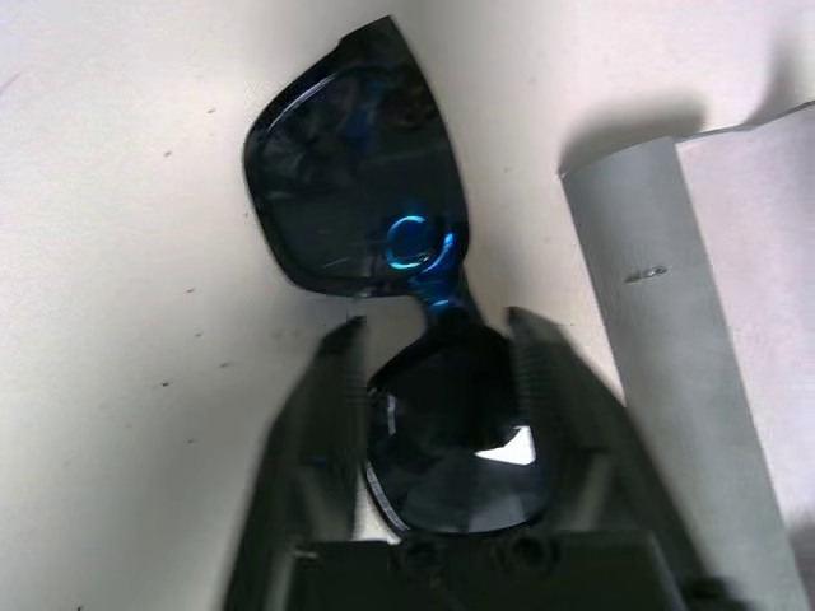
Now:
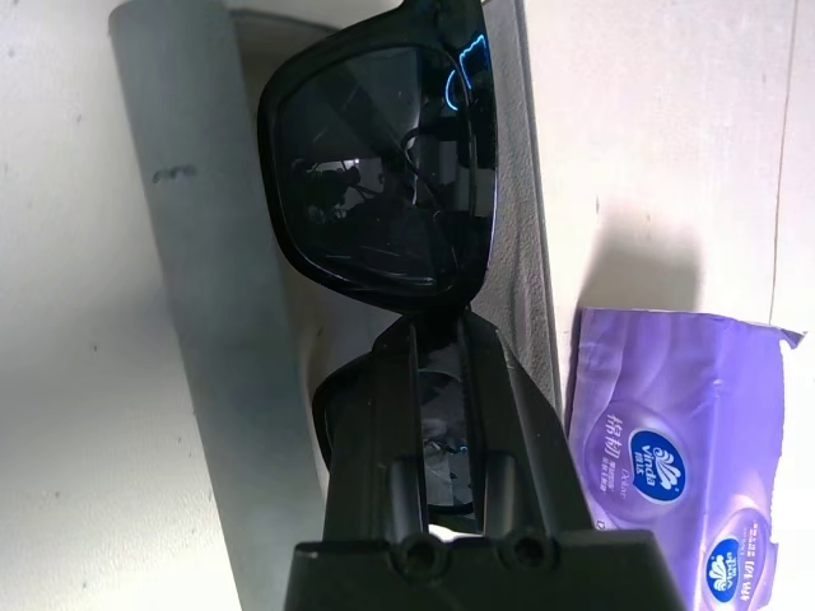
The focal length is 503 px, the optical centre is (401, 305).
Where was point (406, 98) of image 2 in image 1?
moved
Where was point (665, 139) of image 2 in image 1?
out of view
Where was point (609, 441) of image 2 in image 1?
out of view
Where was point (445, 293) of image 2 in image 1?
moved
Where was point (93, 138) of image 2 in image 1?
[536, 274]
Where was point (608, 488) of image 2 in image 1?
out of view
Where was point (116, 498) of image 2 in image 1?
hidden
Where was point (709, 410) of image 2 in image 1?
out of view
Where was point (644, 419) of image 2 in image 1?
out of view
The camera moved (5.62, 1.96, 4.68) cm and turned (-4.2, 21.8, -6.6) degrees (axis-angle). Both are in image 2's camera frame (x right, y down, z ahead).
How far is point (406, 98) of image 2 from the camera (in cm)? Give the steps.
Same point in image 1: it moved, so can't triangulate
Depth ≈ 11.6 cm
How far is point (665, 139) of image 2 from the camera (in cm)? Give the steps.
Same point in image 1: out of view, so can't triangulate
Depth ≈ 23.7 cm
